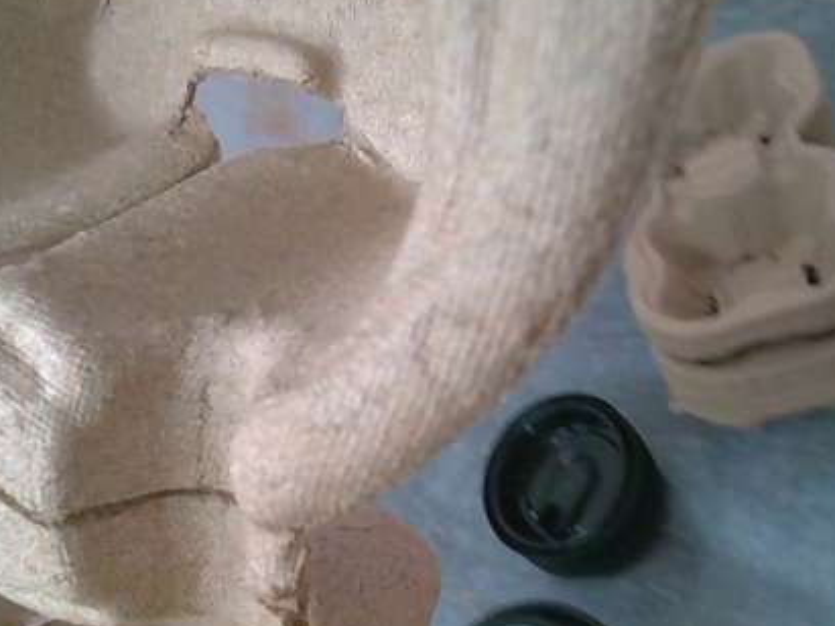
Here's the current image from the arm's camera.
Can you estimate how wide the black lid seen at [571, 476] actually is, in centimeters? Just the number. 9
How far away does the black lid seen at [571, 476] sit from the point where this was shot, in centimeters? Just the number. 42
